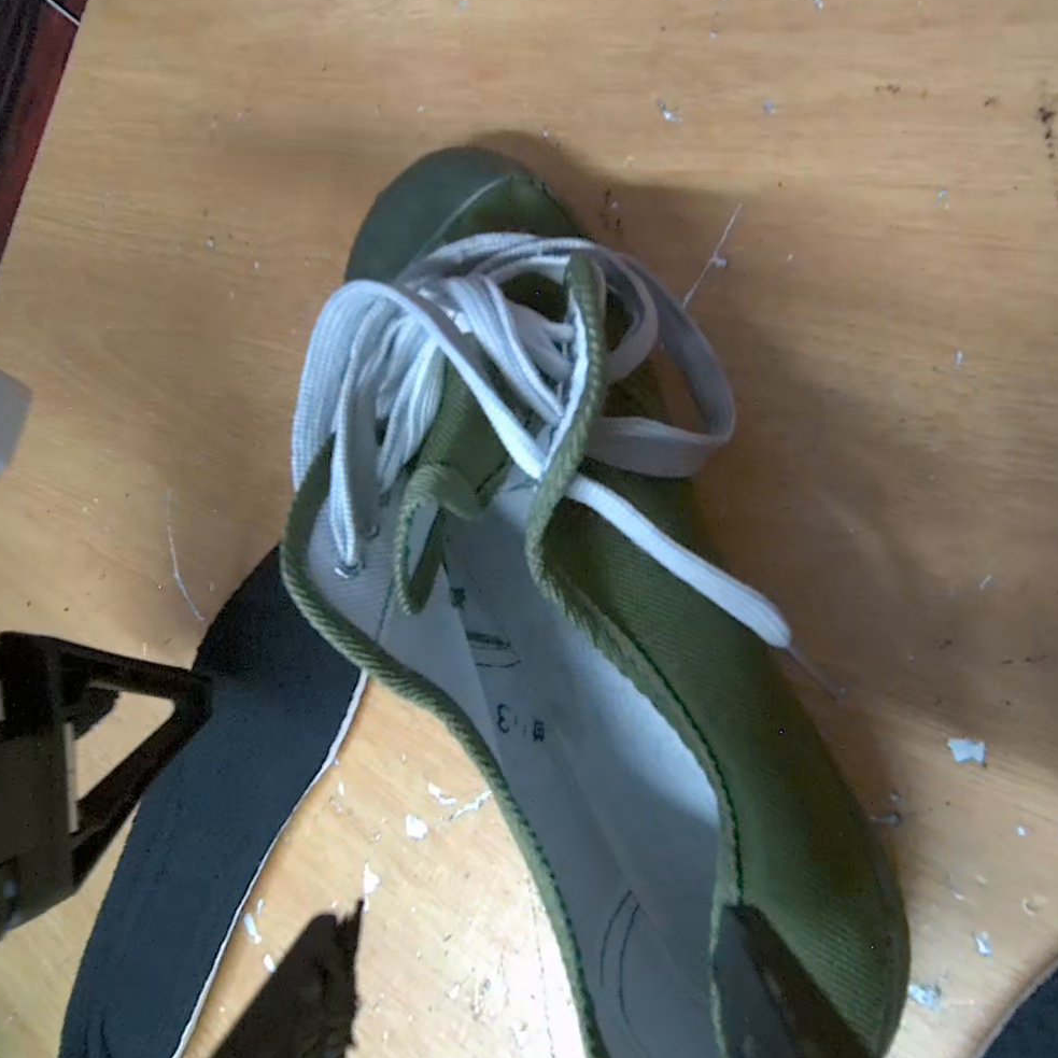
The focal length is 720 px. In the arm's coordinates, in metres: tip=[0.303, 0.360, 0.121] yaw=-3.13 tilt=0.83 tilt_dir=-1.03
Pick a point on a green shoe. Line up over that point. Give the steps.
Green shoe: pixel (492, 411)
Spot straight below the gripper: (718, 837)
Gap right in the picture: about -0.017 m
Gap up in the picture: about 0.081 m
Picture right, in the arm's axes = (cos(yaw), sin(yaw)) = (cos(-3.13), sin(-3.13)) = (-1.000, -0.012)
Picture up, in the arm's axes = (-sin(yaw), cos(yaw)) = (0.012, -1.000)
Move = gap right * picture right + gap up * picture up = -0.017 * (-1.000, -0.012) + 0.081 * (0.012, -1.000) = (0.018, -0.081) m
Target = tip + move = (0.303, 0.360) + (0.018, -0.081) = (0.321, 0.279) m
Distance to move = sqrt(0.018^2 + (-0.081)^2) = 0.083 m
Lined up before moving (within 0.02 m)? 0.083 >= 0.02, so no
